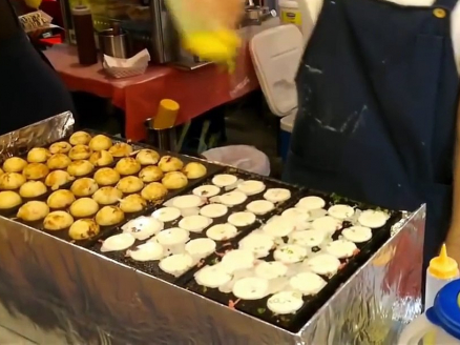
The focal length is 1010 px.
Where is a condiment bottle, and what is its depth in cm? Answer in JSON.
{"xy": [439, 276], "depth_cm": 167.2}
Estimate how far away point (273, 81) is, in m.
3.56
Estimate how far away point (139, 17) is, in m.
3.35
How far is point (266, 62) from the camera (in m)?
3.52
